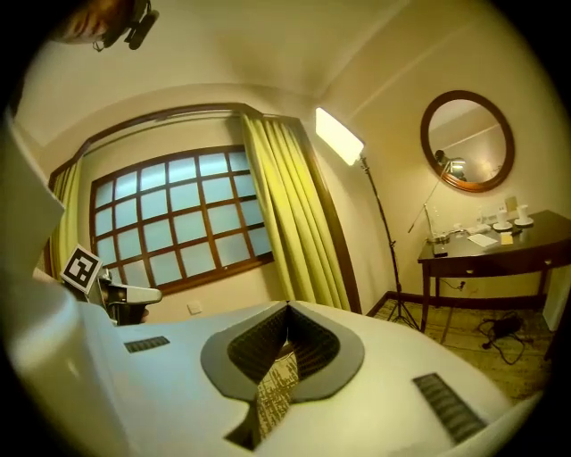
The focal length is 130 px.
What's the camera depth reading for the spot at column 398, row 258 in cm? approximately 116.1 centimeters
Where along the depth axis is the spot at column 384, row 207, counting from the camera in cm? approximately 116.3 centimeters
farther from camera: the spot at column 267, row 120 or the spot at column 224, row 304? the spot at column 267, row 120
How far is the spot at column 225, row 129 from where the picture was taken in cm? approximately 111.8 centimeters
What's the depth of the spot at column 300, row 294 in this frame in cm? approximately 101.7 centimeters
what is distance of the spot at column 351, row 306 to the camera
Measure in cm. approximately 109.0 centimeters
